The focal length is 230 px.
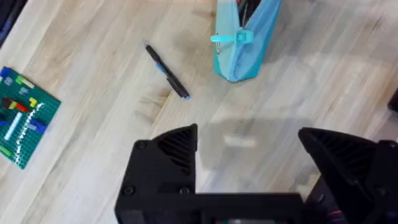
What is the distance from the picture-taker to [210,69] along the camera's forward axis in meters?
0.41

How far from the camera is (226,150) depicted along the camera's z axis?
39.5cm

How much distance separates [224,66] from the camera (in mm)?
361

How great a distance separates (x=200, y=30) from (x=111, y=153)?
289 millimetres

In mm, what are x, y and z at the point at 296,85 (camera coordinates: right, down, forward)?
(168, -48, 383)

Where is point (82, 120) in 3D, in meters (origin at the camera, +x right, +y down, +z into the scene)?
(-0.230, 0.014, 0.456)

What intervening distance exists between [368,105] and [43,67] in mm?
622

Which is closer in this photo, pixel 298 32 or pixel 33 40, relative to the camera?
pixel 298 32

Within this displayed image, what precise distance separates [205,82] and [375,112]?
279mm

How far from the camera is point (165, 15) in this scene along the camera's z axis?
44.2 centimetres

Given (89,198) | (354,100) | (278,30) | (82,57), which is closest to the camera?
(354,100)

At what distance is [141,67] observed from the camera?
44.2 cm

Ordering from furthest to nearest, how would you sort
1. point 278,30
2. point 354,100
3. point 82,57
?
point 82,57, point 278,30, point 354,100

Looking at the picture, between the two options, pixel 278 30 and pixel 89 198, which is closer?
pixel 278 30

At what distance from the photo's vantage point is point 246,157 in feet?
1.27

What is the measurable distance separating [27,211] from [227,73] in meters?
0.48

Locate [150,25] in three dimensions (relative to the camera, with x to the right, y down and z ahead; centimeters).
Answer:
(-9.3, -17.5, 44.7)

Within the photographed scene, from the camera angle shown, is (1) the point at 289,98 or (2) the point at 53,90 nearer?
(1) the point at 289,98

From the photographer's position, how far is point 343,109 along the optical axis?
0.37 m

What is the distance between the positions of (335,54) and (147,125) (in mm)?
351

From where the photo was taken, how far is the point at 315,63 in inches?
15.01

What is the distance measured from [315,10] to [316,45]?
62 mm

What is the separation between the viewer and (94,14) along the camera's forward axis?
474 mm
